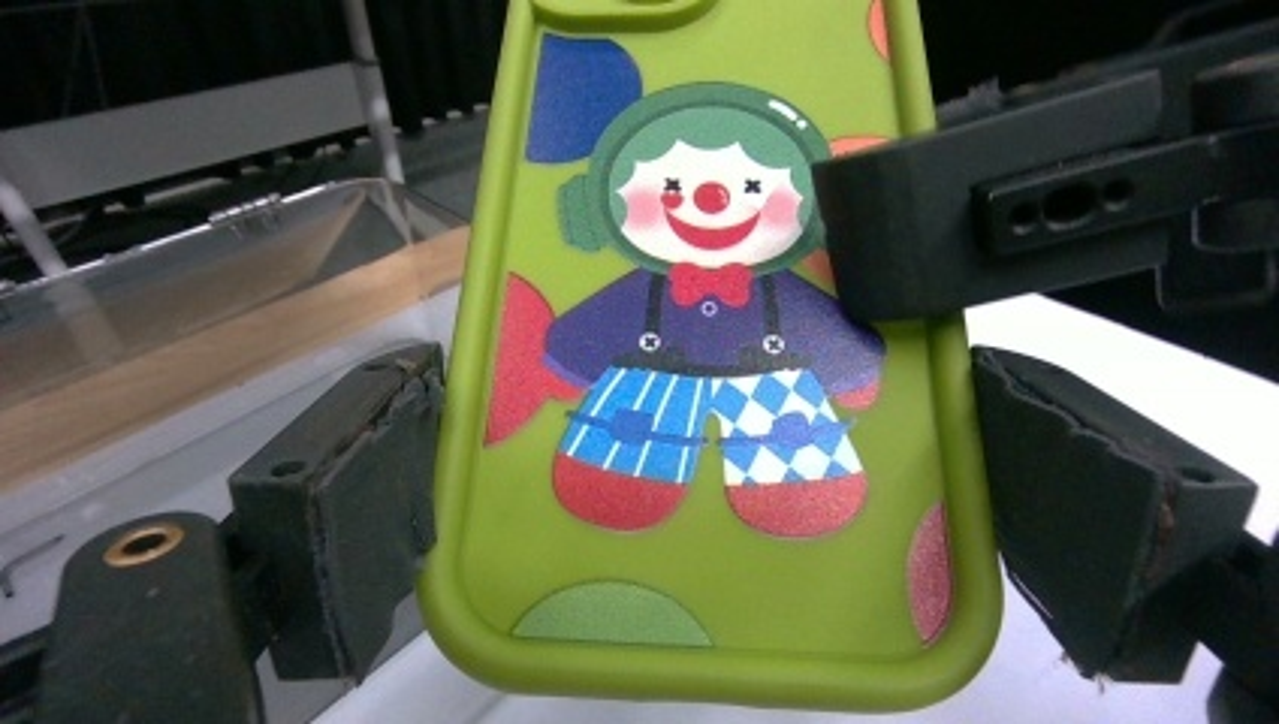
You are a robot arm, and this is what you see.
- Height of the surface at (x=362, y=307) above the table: 0.020 meters
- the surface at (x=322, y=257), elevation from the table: 0.062 meters
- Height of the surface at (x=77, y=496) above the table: 0.000 meters
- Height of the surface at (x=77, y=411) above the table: 0.027 meters
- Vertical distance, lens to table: 0.240 meters
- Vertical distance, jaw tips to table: 0.161 meters
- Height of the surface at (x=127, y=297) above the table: 0.077 meters
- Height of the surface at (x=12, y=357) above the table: 0.070 meters
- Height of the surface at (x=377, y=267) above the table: 0.045 meters
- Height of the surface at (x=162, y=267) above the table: 0.086 meters
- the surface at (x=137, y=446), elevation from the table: 0.000 meters
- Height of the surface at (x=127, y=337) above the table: 0.058 meters
